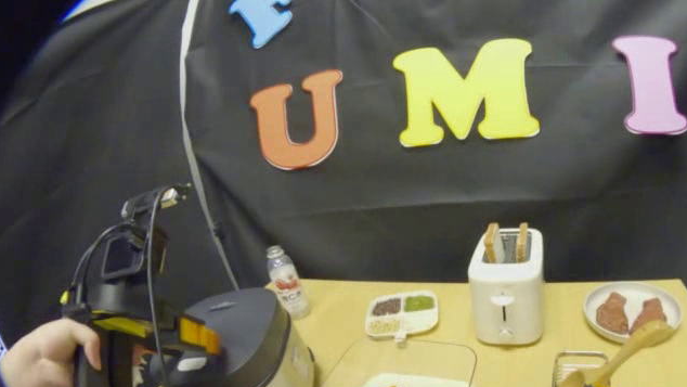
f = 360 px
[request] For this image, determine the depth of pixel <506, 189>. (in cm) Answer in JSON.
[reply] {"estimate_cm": 82.0}
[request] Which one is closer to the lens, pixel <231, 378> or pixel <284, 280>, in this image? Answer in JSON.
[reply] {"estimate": "pixel <231, 378>"}
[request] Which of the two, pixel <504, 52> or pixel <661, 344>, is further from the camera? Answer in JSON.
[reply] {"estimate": "pixel <504, 52>"}
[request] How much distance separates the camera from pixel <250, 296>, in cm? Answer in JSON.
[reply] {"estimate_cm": 59.4}
